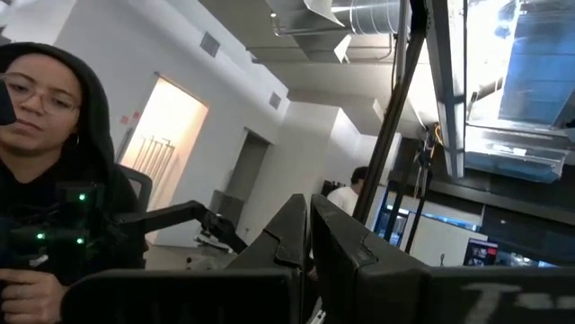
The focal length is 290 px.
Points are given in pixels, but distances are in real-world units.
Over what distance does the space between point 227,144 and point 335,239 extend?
418.6 cm

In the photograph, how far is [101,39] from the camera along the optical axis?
2.896 metres

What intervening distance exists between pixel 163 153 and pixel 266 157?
5.527ft

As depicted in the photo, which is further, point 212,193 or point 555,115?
point 212,193

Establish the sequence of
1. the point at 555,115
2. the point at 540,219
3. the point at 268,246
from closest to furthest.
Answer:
1. the point at 268,246
2. the point at 555,115
3. the point at 540,219

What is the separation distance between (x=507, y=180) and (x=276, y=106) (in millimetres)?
3402

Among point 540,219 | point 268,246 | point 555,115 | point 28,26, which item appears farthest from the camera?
point 540,219

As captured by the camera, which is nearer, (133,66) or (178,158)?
(133,66)

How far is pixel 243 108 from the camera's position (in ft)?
13.974

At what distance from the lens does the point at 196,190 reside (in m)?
3.931

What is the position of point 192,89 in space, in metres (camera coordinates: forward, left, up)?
(3.671, 1.166, 0.899)

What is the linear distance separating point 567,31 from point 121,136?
400.4 cm

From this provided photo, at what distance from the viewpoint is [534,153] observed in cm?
339.4

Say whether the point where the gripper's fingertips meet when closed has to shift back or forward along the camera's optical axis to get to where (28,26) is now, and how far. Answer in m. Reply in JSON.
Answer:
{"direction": "forward", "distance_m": 2.307}

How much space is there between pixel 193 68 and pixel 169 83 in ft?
1.213

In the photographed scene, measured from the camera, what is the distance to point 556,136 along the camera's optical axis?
9.867 feet

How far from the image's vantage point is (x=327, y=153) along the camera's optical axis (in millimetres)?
4321

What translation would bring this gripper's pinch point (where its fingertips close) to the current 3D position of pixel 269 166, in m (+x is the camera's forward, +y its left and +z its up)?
(4.579, 0.265, -0.080)

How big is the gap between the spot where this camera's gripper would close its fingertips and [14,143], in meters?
0.667

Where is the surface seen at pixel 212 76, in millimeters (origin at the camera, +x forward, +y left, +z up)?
(3836, 957, 1105)

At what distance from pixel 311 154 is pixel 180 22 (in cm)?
246.0

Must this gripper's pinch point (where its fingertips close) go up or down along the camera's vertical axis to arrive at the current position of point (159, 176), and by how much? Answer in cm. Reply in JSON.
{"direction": "down", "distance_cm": 18.0}

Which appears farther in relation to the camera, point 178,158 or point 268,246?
point 178,158

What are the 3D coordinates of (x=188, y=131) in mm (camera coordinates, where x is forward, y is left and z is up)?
(3748, 1247, 372)

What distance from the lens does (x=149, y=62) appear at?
3257 millimetres

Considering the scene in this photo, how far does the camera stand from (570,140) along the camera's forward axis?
2.987 m

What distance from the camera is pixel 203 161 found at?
12.931 feet
